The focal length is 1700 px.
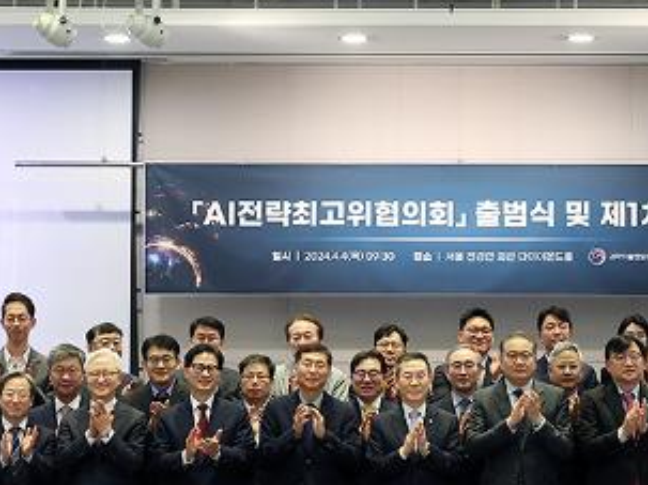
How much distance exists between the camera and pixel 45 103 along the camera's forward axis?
28.3 feet

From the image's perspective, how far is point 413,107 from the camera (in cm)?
862

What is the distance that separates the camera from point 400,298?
859cm

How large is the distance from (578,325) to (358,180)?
1.34 meters

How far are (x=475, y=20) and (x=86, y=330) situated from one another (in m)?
2.52

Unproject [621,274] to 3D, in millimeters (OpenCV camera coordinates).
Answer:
(1459, 158, 8286)

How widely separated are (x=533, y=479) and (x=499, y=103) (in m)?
2.93

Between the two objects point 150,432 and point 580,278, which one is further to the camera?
point 580,278

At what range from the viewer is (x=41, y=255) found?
8.59 meters

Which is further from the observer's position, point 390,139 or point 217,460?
point 390,139

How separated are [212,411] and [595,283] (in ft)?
8.77

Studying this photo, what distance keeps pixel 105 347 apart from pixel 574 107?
2772 mm

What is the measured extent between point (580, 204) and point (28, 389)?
3164 millimetres

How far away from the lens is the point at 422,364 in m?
6.29

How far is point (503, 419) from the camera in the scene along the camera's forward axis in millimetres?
6110

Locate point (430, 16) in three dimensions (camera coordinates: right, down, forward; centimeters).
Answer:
(48, -101, 761)

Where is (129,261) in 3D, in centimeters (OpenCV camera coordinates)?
(-96, 10, 857)

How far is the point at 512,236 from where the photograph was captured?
8.33 m

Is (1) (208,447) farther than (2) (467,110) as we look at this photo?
No

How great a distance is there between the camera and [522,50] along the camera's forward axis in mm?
8222

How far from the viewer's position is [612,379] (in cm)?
635
